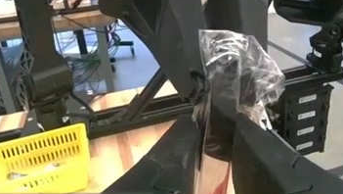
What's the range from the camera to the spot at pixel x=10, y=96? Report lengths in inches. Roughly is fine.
75 inches.
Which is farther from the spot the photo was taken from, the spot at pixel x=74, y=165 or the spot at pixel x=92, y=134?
The spot at pixel x=92, y=134.
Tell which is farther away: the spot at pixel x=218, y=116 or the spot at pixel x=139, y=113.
The spot at pixel x=139, y=113.
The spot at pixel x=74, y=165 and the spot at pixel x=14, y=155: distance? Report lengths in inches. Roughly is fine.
5 inches.
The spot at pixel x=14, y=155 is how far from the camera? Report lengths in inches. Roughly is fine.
21 inches.
